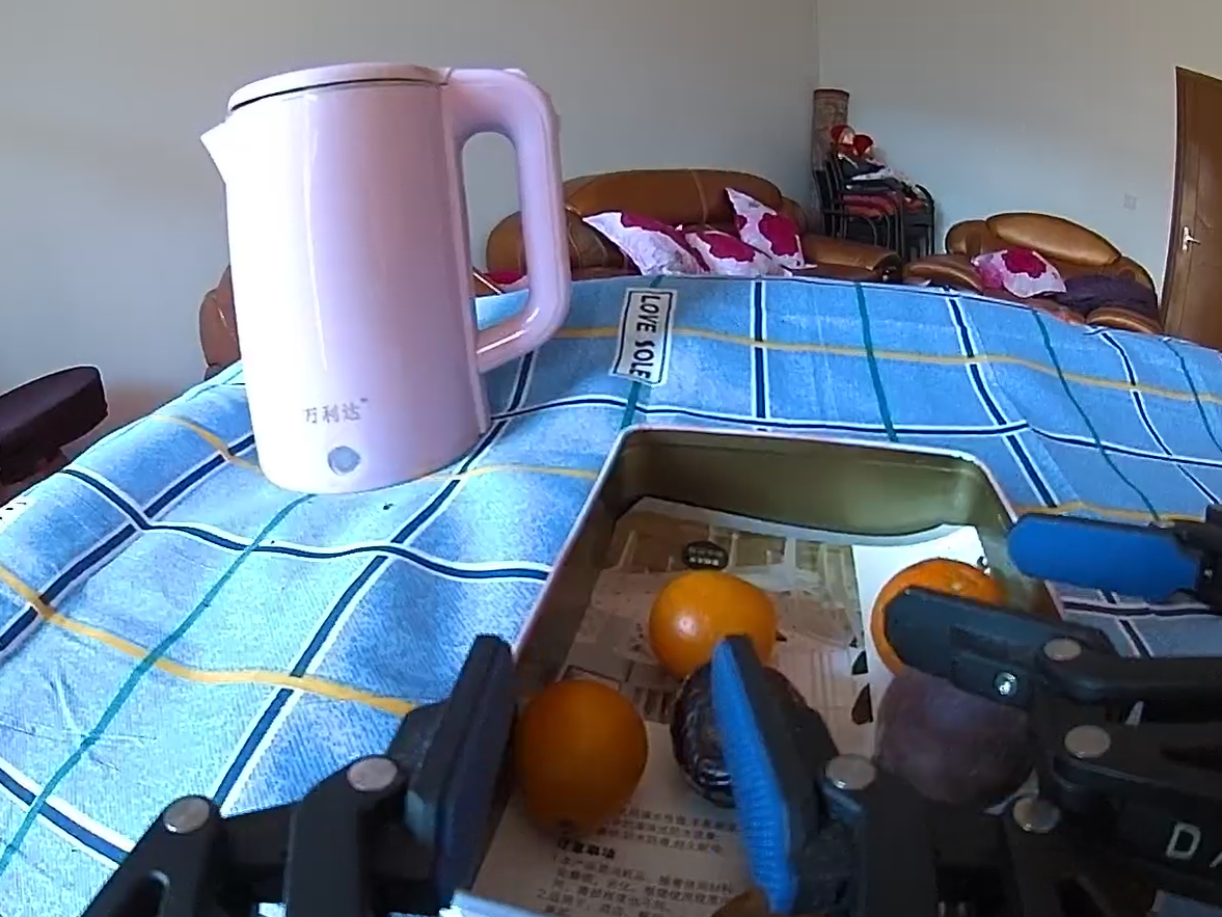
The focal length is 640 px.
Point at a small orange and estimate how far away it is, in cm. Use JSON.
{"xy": [700, 609], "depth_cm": 18.0}
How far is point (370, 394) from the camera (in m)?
0.295
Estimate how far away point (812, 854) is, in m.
0.067
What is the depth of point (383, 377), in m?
0.297
